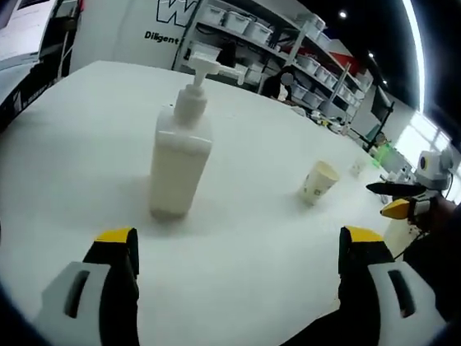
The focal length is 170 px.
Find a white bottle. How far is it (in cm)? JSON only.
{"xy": [183, 133], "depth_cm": 15.5}
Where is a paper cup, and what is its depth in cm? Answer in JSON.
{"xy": [322, 178], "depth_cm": 32.9}
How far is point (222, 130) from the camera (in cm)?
49.9
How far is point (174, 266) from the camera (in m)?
0.16
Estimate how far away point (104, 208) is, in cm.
17.1
